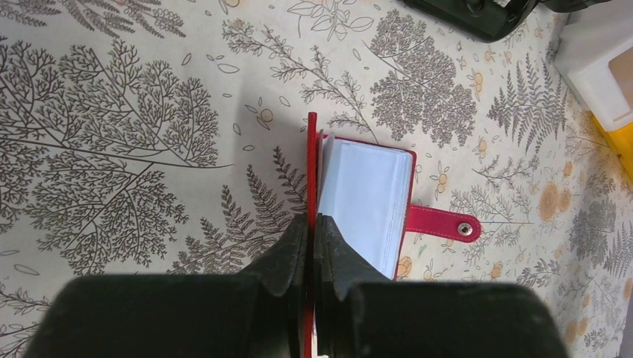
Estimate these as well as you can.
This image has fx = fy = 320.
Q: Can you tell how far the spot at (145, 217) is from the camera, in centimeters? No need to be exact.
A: 16 cm
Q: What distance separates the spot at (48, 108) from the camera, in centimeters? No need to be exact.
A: 13 cm
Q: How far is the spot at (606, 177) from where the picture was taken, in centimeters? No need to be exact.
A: 46 cm
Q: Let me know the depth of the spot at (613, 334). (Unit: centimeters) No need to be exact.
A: 54 cm
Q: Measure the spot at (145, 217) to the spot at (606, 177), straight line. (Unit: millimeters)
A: 582 mm
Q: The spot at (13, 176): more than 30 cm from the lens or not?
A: nope
